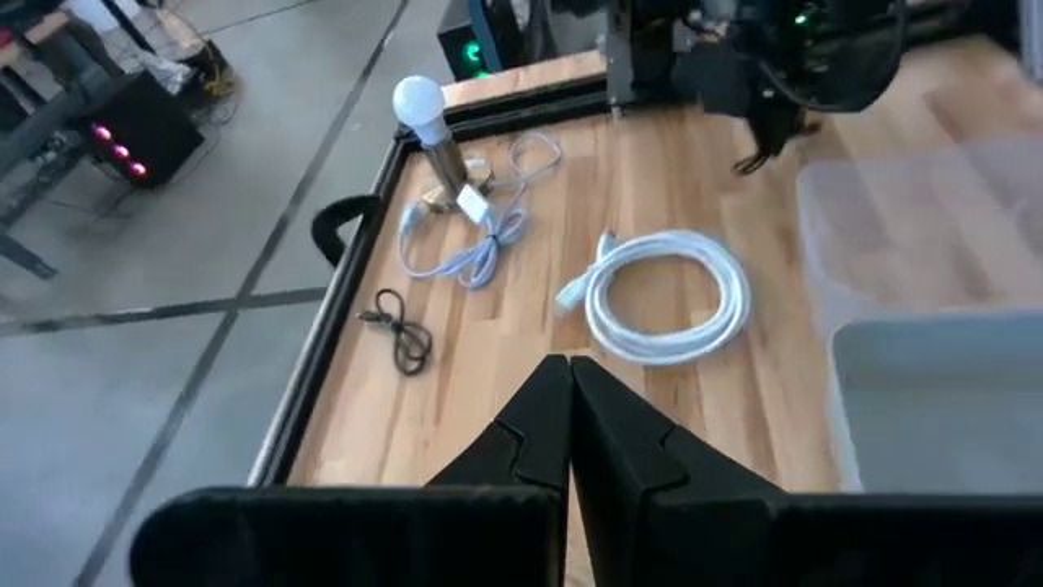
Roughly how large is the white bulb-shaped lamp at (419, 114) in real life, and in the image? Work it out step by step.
True span ≈ 7.7 cm
Edges: (414, 75), (424, 144)
Span in pixels = √((424 − 414)² + (144 − 75)²) = 70 px
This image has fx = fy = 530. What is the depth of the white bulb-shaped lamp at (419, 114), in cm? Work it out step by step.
Distance from the camera = focal length × true span / span in pixels = 530 × 7.7 / 70 = 58.3 cm
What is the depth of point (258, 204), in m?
2.737
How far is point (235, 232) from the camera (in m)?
2.629
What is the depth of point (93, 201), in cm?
323.5
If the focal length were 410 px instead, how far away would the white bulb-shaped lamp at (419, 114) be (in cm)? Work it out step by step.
Distance from the camera = focal length × true span / span in pixels = 410 × 7.7 / 70 = 45.1 cm
